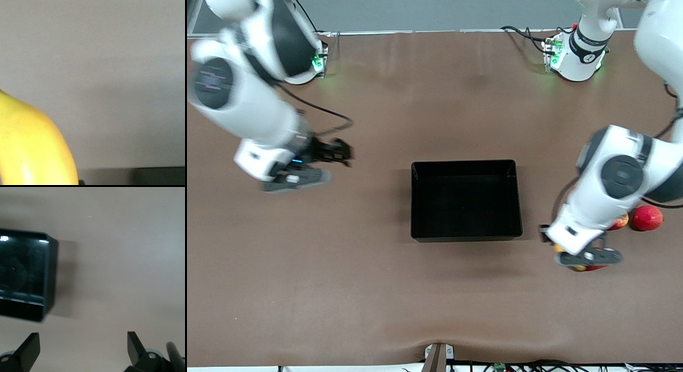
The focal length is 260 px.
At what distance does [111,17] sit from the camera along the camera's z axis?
0.366 meters

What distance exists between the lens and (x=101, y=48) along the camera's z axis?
1.199 ft

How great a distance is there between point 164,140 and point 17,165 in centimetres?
28.9

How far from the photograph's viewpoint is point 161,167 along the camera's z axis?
14.73 inches

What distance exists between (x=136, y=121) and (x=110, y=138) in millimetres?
43

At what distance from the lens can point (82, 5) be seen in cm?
36.3

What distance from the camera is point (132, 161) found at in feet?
1.218

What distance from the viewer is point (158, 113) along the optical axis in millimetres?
372

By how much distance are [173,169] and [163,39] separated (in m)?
0.178

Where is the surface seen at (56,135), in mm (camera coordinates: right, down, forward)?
(-19, 22, 133)

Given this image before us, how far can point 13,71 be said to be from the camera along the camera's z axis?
1.174ft

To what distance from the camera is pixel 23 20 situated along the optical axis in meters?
0.358

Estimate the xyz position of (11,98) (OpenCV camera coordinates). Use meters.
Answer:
(-0.045, 0.003, 0.139)

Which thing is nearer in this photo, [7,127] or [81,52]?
[7,127]

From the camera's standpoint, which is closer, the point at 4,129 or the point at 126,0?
the point at 4,129

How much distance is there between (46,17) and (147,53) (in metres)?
0.147

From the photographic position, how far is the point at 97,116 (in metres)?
0.367

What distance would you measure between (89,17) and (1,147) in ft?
0.902

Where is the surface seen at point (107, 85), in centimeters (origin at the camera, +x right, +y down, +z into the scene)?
(1.9, -1.0, 36.7)

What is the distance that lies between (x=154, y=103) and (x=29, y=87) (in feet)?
0.576
